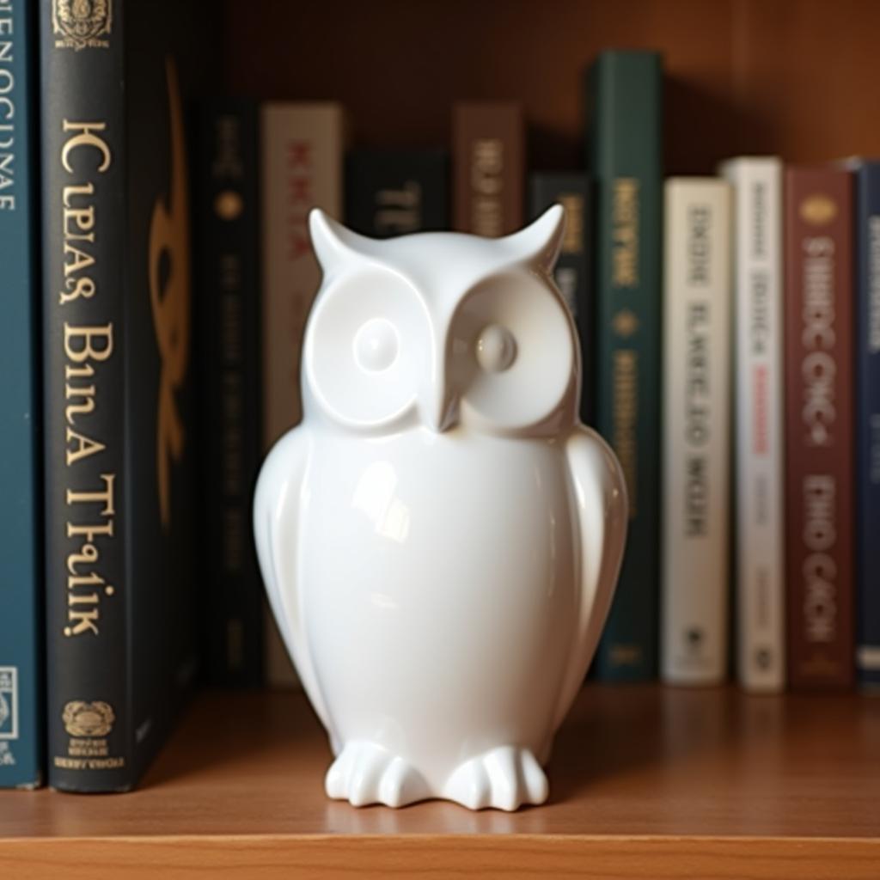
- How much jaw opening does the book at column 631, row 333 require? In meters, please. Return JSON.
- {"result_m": 0.023}
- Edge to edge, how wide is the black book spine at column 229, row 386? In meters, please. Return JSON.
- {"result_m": 0.022}
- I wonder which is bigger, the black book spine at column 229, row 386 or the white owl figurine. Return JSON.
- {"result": "black book spine"}
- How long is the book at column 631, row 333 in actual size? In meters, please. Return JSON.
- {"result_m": 0.238}
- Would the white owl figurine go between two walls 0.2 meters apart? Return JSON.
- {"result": true}
